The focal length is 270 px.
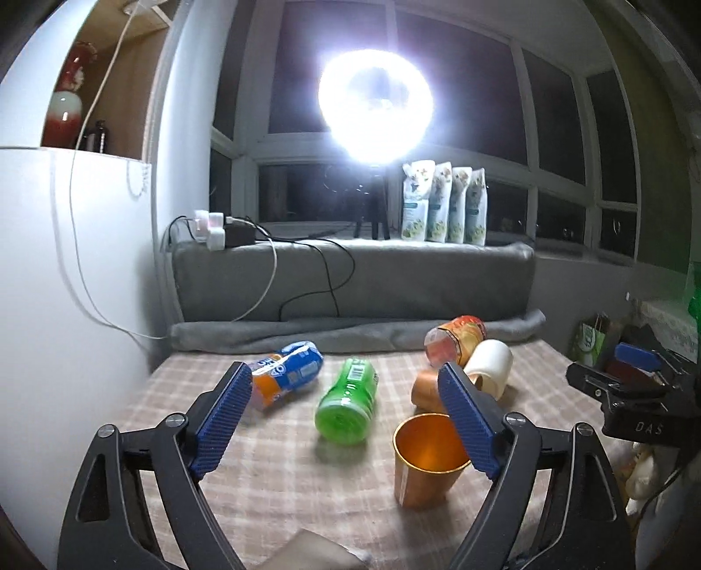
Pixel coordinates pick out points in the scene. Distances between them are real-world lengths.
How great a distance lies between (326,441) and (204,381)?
0.24m

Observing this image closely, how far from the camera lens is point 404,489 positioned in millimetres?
186

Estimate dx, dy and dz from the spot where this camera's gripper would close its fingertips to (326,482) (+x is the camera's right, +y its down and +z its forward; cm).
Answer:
(-2.0, 16.5, 10.0)

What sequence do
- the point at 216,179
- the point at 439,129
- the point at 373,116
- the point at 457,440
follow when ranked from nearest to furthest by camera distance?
the point at 457,440
the point at 373,116
the point at 216,179
the point at 439,129

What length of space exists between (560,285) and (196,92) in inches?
45.64

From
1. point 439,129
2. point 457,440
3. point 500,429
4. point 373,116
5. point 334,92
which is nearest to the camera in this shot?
point 500,429

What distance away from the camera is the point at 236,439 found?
280 millimetres

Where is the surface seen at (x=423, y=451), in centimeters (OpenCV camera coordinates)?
(7.6, 15.7, 22.3)

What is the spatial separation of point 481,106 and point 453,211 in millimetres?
1056

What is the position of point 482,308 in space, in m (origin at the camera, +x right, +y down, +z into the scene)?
(0.319, 0.039, 0.574)

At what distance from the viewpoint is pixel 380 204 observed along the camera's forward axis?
1.889ft

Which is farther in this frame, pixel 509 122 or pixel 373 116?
pixel 509 122

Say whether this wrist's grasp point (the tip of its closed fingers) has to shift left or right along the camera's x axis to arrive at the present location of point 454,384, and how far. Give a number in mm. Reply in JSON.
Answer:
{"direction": "right", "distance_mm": 43}

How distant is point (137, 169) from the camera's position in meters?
0.38

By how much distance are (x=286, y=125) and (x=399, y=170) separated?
584mm

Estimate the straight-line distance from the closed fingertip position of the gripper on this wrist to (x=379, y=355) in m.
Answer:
0.39

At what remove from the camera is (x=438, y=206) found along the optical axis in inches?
27.00

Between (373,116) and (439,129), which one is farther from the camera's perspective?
(439,129)

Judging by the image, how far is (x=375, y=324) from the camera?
0.53 meters

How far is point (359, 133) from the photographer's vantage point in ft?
1.77

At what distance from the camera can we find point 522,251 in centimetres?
55.2

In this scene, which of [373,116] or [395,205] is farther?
[395,205]

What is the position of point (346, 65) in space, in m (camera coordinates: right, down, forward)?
(0.002, -0.526, 0.465)

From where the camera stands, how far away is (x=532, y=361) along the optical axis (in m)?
0.44

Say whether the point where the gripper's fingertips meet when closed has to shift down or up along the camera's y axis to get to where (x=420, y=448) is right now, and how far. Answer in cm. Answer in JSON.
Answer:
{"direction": "down", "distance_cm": 11.7}

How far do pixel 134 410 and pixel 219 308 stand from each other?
0.926ft

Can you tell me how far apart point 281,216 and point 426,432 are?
1222 millimetres
